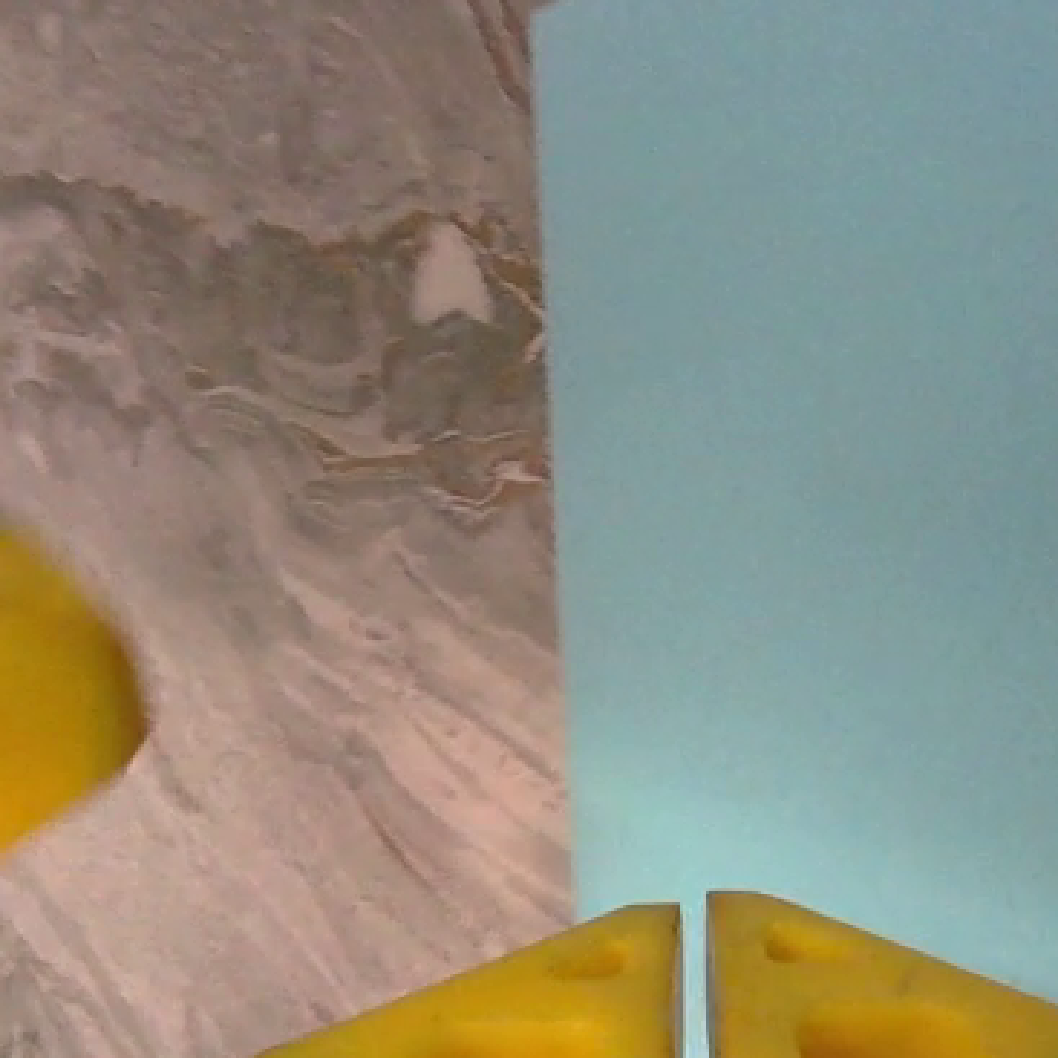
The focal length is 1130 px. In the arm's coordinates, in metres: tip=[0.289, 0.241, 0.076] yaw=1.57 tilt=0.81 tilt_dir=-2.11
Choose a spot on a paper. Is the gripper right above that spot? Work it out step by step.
Paper: at (912, 407)
Going straight down, the gripper lands at: (1016, 788)
Error right in the image ≈ -0.013 m
Error up in the image ≈ 0.047 m
Image right, in the arm's axes = (cos(yaw), sin(yaw)) = (cos(1.57), sin(1.57)) = (0.001, 1.000)
Image up, in the arm's axes = (-sin(yaw), cos(yaw)) = (-1.000, 0.001)
Move = error right × image right + error up × image up = -0.013 × (0.001, 1.000) + 0.047 × (-1.000, 0.001) = (-0.047, -0.013) m
Goal = tip + move = (0.289, 0.241) + (-0.047, -0.013) = (0.242, 0.228) m
Distance to move = √((-0.047)² + (-0.013)²) = 0.049 m
Lined up (within 0.02 m)? 0.049 ≥ 0.02, so no
